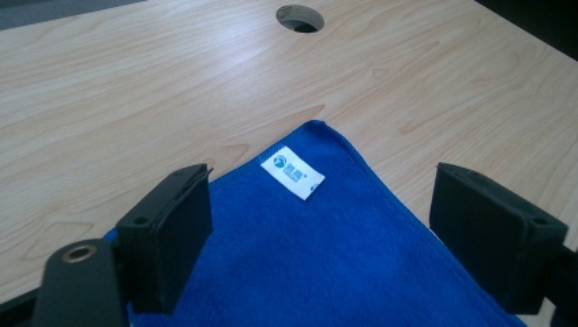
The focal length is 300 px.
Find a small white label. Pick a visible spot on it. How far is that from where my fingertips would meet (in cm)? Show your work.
Where the fingertips would meet: pixel (314, 183), depth ≈ 11.4 cm
Small white label: pixel (288, 168), depth ≈ 18.5 cm
Ahead = object depth - fingertip depth = 18.5 - 11.4 = 7.1 cm
Right of the fingertips ≈ -1.0 cm
Down from the fingertips ≈ -0.4 cm
Total distance = sqrt(ahead^2 + right^2 + down^2) = sqrt(7.1^2 + (-1.0)^2 + (-0.4)^2) = 7.2 cm
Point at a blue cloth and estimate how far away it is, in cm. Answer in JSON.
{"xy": [330, 260], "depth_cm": 16.3}
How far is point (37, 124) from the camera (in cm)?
18.4
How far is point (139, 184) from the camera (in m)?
0.173
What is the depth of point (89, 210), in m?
0.160
